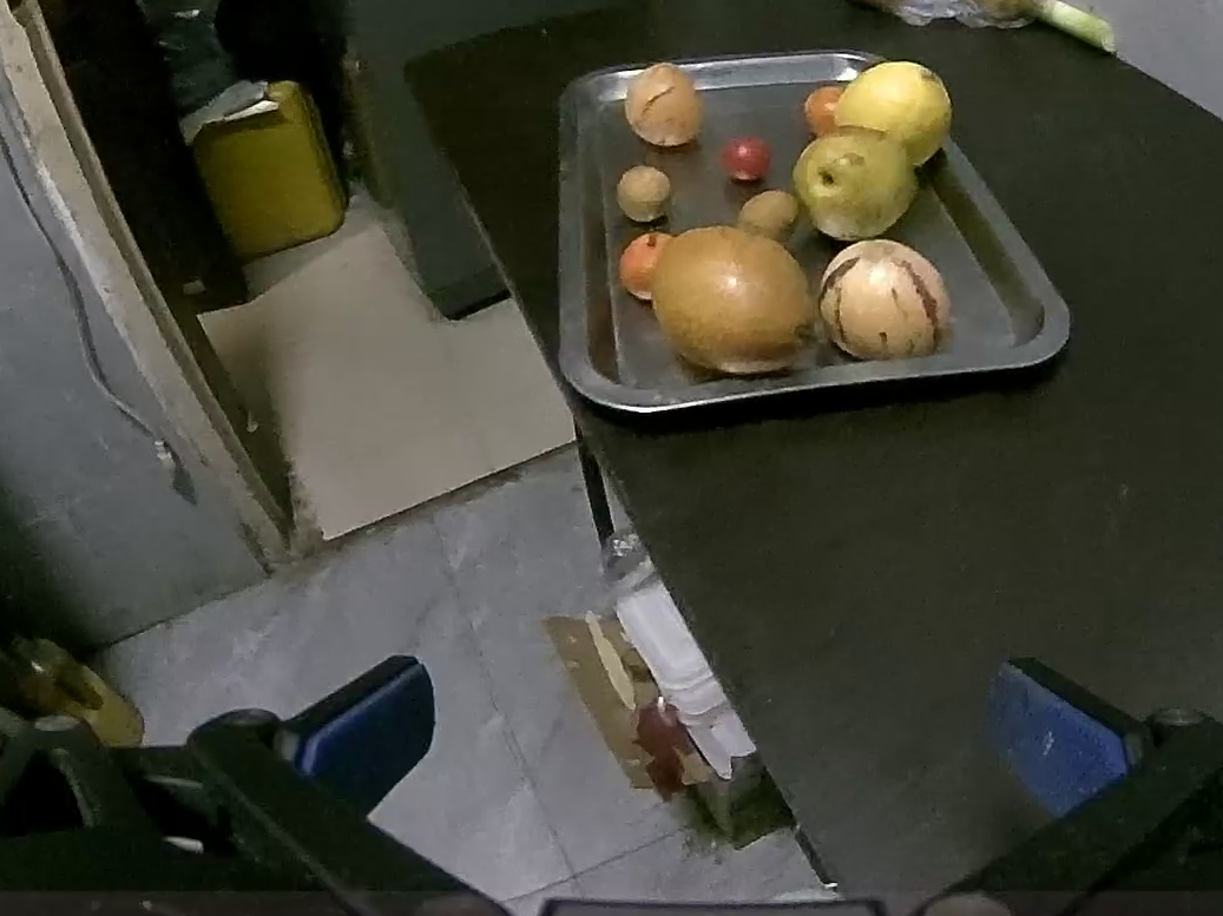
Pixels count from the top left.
Is one of the fruits under 0.04 meters wide?
=> No.
In relation to the tray located at <1043, 325>, is the fruits right or left in the image?
=> Left.
